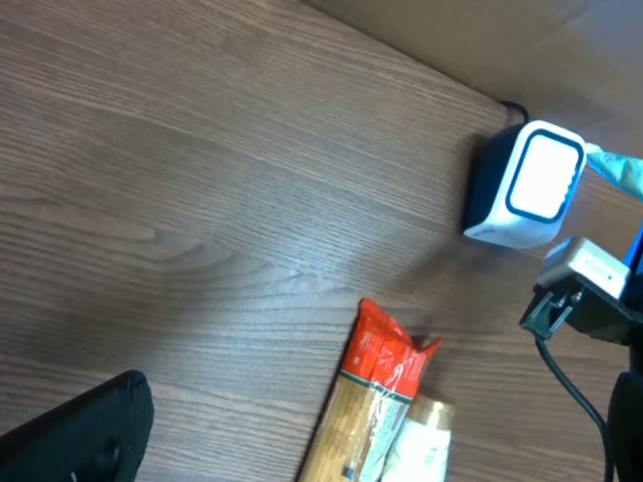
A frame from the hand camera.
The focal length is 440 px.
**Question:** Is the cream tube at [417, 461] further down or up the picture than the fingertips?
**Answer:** The cream tube at [417, 461] is further down in the picture.

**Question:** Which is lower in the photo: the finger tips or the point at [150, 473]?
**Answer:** The point at [150, 473] is lower in the photo.

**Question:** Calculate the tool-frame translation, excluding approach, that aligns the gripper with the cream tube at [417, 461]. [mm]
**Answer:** Move 42 millimetres to the right and 287 millimetres down.

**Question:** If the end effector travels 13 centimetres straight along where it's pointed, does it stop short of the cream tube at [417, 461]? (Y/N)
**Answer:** Y

